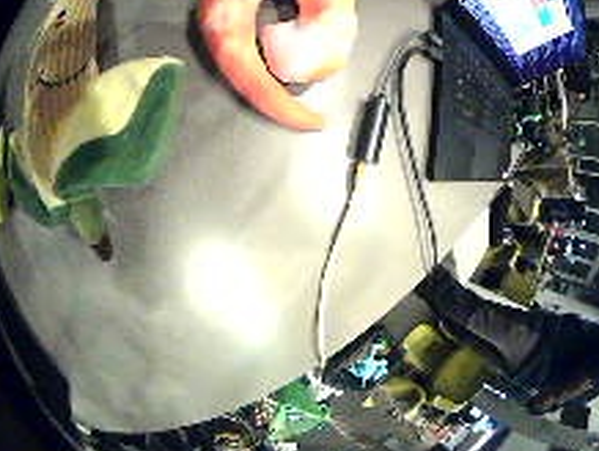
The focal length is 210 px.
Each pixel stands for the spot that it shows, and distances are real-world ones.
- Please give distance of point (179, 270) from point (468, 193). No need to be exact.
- ~42 cm
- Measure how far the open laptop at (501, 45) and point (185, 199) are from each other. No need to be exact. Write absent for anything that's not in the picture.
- ~50 cm
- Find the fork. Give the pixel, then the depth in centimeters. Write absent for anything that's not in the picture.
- absent
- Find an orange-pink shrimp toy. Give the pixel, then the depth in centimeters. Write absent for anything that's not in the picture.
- (281, 31), 10 cm
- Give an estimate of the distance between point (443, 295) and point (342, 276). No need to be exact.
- ~68 cm
